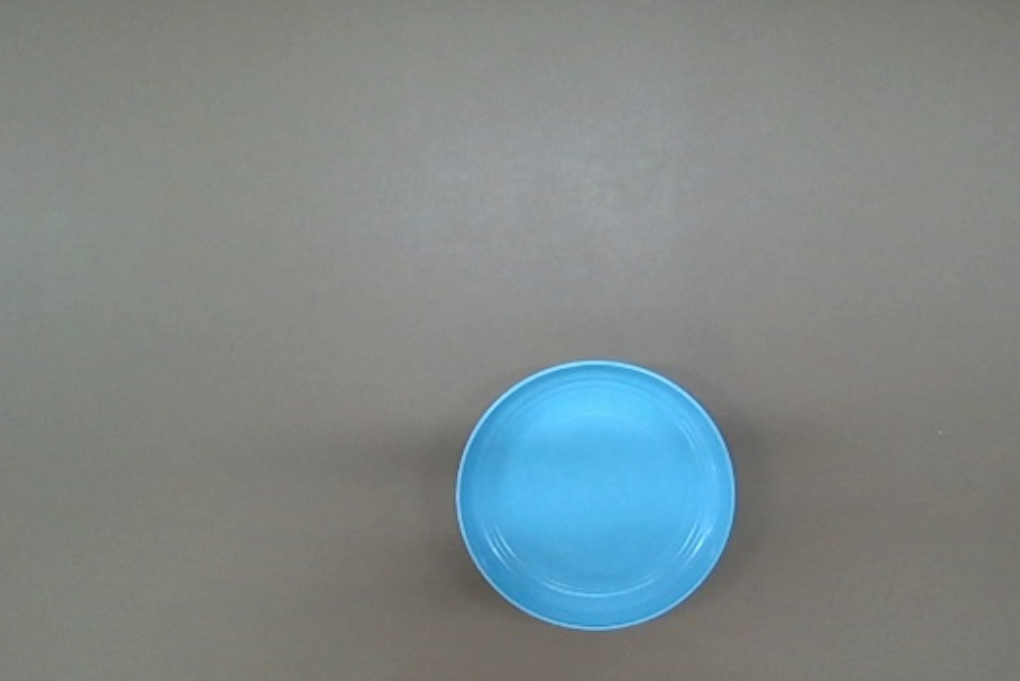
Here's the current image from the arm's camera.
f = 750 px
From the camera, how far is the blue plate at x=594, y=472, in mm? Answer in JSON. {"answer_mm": 548}
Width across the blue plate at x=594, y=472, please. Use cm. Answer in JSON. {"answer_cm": 19.6}
